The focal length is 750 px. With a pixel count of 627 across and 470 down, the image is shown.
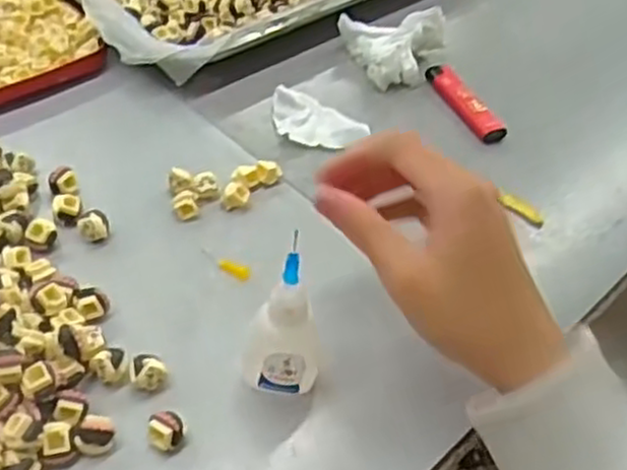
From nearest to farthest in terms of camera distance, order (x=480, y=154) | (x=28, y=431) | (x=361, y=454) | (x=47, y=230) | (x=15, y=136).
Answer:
(x=28, y=431)
(x=361, y=454)
(x=47, y=230)
(x=15, y=136)
(x=480, y=154)

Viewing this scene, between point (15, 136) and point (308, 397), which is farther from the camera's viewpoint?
point (15, 136)

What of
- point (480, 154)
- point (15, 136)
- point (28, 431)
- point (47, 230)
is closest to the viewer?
point (28, 431)

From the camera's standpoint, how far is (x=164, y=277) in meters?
0.401

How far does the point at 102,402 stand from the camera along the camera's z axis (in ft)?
1.144

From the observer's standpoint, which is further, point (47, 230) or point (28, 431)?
point (47, 230)

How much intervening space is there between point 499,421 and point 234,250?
17.3 cm

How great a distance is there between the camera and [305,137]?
0.490 meters

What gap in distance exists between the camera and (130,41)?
497 millimetres

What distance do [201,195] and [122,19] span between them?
160 millimetres

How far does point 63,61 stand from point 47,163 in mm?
87

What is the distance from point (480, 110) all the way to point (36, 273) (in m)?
0.309

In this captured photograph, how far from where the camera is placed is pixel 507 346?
31.6 centimetres

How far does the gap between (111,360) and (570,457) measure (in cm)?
20.6

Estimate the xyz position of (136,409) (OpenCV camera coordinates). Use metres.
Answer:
(-0.082, 0.081, 0.348)

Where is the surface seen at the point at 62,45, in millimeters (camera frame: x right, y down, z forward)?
(-165, -125, 495)

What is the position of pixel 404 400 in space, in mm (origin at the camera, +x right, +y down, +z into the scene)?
(44, 79, 361)

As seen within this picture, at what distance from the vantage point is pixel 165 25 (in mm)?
538

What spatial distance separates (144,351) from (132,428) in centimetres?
3.8

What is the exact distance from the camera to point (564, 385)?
308mm

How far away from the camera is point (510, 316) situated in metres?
0.314

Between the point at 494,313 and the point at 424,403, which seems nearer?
the point at 494,313

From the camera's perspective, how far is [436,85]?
1.783 ft
